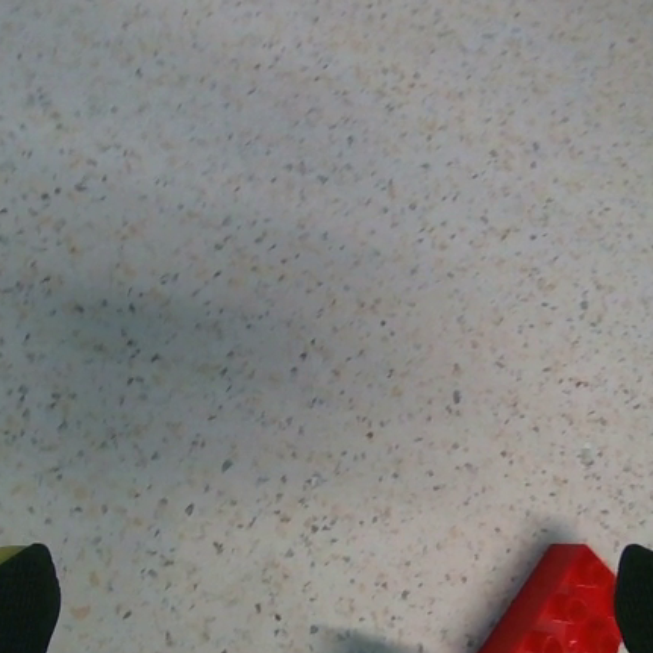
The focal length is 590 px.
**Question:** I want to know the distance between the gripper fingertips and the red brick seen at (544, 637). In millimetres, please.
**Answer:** 137 millimetres

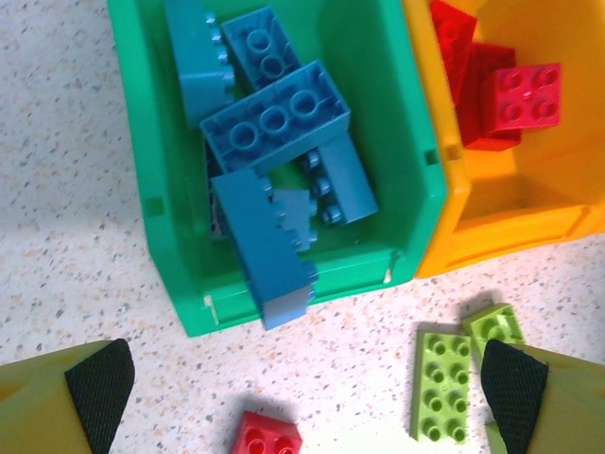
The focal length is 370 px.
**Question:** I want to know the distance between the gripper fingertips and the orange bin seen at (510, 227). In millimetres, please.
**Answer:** 158 millimetres

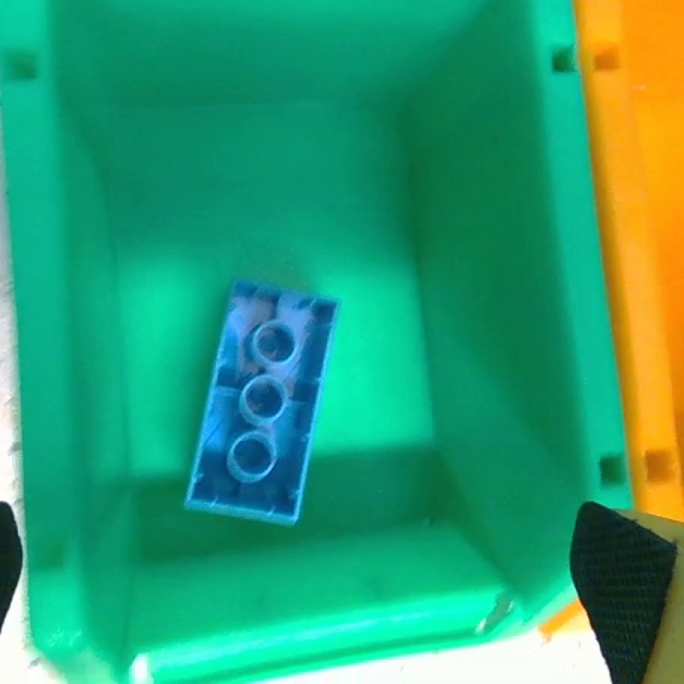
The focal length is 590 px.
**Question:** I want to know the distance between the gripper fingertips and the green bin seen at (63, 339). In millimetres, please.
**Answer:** 54 millimetres

